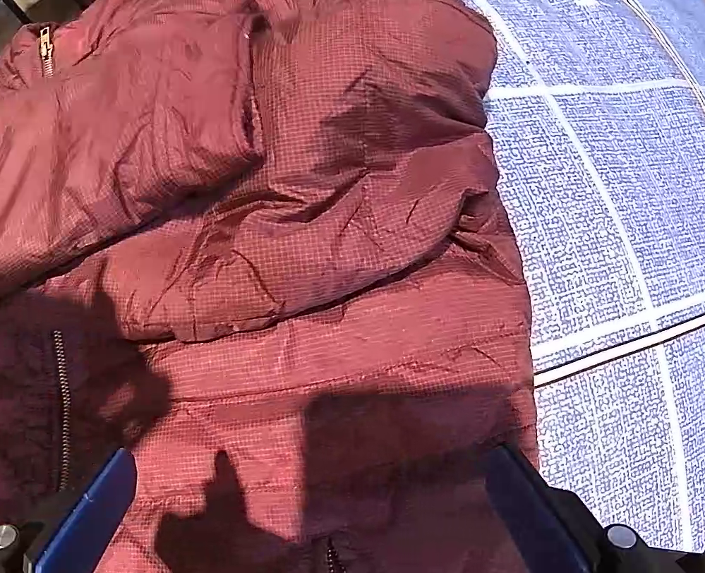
Would point (600, 131) be farther from the viewpoint than point (329, 145)?

yes

Based on this photo, what's the distance between point (582, 545) and point (329, 145), in m? Digits only.

0.174

Depth estimate for point (331, 553), please. [m] Digits only.

0.161

Where along the depth axis is point (600, 326), counting from the camera, in m? Digits only.

0.212

What distance is point (582, 545) from the camera at, in m? Digits only.

0.065

